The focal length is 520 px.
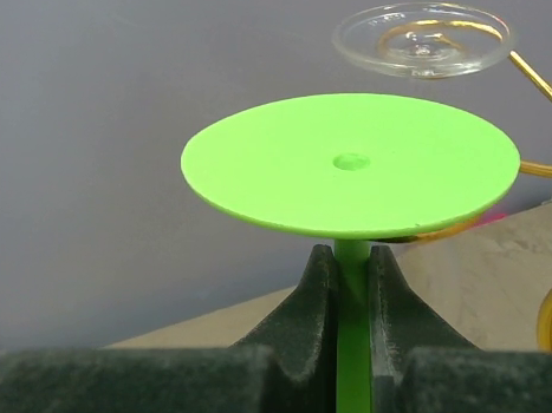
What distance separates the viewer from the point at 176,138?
1.615 feet

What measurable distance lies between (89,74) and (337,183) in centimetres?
38.9

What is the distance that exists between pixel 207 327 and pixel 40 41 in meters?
0.301

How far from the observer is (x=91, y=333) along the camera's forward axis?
0.579 metres

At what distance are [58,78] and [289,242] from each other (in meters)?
0.279

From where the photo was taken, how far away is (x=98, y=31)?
42.8 centimetres

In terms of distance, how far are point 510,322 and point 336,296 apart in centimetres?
45.4

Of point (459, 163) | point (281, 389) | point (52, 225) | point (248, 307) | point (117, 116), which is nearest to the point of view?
point (281, 389)

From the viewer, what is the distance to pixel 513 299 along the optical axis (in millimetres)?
514

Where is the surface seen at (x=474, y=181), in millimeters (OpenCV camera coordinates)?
(42, -5, 103)

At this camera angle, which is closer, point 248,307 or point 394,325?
point 394,325

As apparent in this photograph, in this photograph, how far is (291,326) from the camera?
0.089 m

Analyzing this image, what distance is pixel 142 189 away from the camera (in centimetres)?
51.1

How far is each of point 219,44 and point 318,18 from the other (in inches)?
3.64

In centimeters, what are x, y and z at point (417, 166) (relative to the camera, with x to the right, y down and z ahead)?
(3.1, -0.9, 10.9)

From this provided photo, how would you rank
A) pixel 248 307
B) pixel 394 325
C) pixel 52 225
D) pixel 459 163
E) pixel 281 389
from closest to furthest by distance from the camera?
pixel 281 389
pixel 394 325
pixel 459 163
pixel 52 225
pixel 248 307

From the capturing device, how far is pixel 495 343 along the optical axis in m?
0.473

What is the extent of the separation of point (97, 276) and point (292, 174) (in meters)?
0.480

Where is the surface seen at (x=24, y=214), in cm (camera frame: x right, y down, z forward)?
(-21.9, 0.7, 49.4)

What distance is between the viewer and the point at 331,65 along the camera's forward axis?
49.3cm

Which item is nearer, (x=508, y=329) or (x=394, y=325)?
(x=394, y=325)

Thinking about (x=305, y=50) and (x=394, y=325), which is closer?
(x=394, y=325)

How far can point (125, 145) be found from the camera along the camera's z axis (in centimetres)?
48.5
